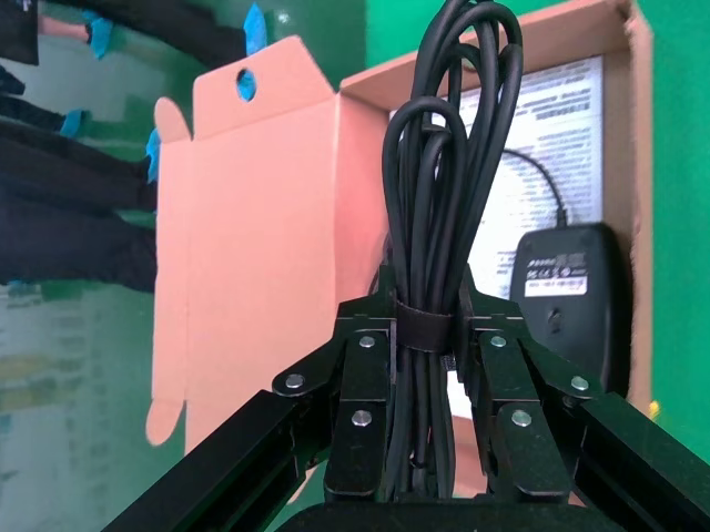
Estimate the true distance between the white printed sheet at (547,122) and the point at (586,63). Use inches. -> roughly 1.3in
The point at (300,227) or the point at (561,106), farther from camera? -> The point at (300,227) lies farther out.
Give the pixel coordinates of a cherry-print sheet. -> This photo doesn't show any cherry-print sheet.
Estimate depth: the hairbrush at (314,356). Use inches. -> I'd need a view that shows the hairbrush, and this one doesn't.
